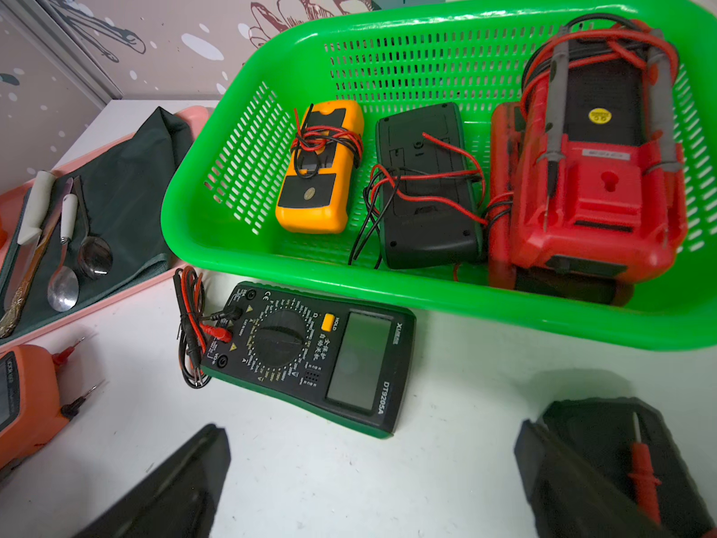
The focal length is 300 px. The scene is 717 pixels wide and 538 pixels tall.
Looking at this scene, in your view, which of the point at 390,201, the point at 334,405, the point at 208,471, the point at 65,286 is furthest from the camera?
the point at 65,286

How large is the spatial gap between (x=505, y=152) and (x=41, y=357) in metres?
0.45

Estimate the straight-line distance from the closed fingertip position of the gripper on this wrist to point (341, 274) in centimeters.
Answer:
9.4

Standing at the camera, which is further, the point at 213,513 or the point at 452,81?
the point at 452,81

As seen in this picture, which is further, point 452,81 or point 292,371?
point 452,81

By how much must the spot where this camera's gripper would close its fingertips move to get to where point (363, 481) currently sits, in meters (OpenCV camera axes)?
(0.000, 0.089, 0.117)

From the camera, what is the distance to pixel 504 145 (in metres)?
0.25

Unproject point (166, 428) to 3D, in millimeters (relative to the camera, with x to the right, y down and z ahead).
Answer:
(-163, 127, 264)

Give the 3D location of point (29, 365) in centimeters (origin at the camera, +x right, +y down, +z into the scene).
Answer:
(-28.4, 7.8, 27.2)

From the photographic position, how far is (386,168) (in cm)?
26.7

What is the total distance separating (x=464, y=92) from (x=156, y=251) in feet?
1.20

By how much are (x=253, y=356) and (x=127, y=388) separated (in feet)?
0.47

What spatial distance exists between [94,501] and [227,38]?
531 mm

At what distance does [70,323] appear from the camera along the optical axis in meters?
0.34

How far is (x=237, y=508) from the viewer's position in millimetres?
224

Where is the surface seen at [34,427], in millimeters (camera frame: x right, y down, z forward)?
(-264, 121, 258)

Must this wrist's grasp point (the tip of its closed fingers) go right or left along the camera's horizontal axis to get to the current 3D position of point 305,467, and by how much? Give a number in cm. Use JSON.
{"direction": "left", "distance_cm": 4.2}

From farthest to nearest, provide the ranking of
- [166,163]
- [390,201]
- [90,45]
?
[90,45], [166,163], [390,201]

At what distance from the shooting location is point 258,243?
0.29 m

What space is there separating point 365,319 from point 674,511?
190mm

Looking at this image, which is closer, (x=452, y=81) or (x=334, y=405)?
(x=334, y=405)

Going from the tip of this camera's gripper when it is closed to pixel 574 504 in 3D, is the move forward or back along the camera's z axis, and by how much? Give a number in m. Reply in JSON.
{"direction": "back", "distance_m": 0.028}

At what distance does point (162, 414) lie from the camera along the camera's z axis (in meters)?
0.27

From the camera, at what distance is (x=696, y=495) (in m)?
0.15

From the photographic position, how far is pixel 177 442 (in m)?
0.26

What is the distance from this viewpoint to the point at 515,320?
14.6 centimetres

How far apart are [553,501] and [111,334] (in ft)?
1.28
